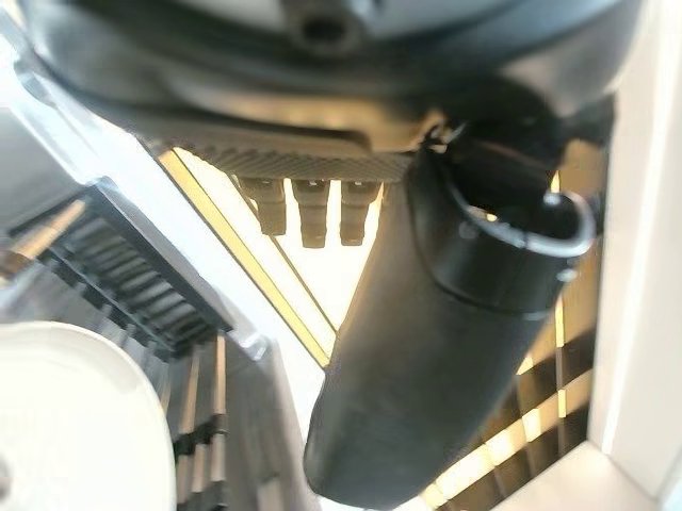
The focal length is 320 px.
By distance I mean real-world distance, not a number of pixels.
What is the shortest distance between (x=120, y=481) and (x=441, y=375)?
256 millimetres

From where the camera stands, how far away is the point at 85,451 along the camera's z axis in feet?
0.68

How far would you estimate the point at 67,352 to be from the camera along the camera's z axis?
0.20 meters

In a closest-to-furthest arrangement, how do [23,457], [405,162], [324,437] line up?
[405,162], [324,437], [23,457]

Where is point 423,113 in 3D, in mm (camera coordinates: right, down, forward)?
(11, -24, 51)

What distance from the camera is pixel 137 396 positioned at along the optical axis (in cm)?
24.1

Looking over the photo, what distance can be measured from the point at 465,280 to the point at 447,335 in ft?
0.04

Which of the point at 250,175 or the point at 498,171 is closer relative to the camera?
the point at 498,171

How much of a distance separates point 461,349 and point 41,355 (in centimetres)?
23.0

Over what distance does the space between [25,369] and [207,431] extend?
15.4 centimetres

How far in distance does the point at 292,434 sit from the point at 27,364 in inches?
9.92

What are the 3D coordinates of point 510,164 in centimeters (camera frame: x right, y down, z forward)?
(2.6, -1.7, 5.5)

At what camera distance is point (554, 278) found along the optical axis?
0.05 metres

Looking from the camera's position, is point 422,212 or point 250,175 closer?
point 422,212

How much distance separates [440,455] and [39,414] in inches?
9.21

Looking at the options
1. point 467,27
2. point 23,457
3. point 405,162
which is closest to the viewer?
point 467,27

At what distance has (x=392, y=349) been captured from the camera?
6.8 cm

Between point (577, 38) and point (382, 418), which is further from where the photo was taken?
point (382, 418)

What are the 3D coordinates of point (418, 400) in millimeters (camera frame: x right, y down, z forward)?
(14, 30, 72)

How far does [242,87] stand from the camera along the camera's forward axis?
48mm

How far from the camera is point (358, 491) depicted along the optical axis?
9.7cm

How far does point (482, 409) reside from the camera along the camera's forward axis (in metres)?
0.07

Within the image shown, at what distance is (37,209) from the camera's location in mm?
279
